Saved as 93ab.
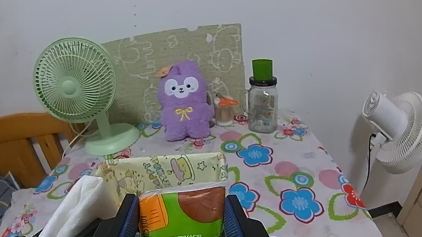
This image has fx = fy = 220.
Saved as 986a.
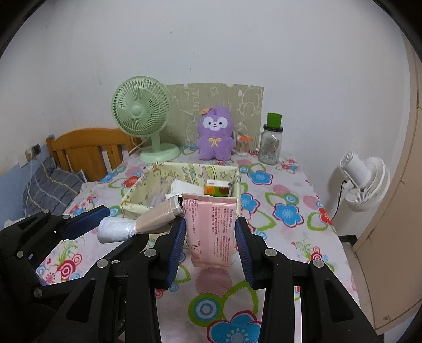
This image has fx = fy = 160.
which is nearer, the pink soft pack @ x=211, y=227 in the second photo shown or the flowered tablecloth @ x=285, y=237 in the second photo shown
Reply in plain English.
Should be the pink soft pack.

